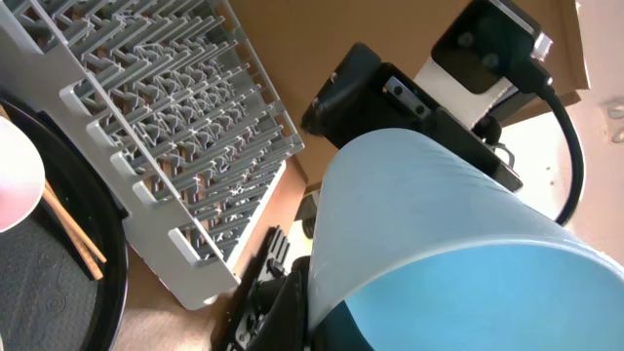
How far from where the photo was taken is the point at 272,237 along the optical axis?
2.259ft

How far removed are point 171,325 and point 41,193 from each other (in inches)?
9.15

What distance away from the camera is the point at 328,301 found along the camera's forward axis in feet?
0.233

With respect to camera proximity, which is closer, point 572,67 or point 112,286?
point 112,286

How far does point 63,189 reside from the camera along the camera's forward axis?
0.352 meters

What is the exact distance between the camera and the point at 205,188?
0.552 metres

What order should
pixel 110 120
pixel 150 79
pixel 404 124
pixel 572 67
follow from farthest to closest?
pixel 572 67 > pixel 150 79 > pixel 110 120 > pixel 404 124

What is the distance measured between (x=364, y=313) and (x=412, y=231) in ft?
0.217

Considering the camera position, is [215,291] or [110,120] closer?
[110,120]

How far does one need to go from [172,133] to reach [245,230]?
0.207 metres

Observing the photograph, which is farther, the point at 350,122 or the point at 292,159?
the point at 292,159

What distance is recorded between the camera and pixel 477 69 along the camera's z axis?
19.3 cm

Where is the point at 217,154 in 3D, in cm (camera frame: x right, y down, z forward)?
(-15.5, -3.5, 51.5)

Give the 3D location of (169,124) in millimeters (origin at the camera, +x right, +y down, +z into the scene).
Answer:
(-241, -87, 528)

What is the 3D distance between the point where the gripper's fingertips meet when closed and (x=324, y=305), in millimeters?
26

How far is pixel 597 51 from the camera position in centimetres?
221.4

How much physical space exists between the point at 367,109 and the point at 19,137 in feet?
1.035

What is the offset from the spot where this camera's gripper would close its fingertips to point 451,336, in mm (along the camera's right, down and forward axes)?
(54, 27, 24)

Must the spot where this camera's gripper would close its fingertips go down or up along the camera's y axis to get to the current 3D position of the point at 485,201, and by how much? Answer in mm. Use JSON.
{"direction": "up", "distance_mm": 27}

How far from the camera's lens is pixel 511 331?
0.367 feet

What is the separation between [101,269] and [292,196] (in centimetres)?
56.7

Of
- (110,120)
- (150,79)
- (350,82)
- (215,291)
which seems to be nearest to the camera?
(350,82)

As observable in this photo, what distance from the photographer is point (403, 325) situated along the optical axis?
4.94 inches

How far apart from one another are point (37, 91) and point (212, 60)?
370mm

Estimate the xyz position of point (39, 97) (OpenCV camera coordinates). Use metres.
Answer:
(-0.289, -0.083, 0.331)

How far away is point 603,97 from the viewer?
2.321m

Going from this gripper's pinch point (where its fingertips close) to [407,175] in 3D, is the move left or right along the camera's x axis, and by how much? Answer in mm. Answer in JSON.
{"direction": "right", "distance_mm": 31}
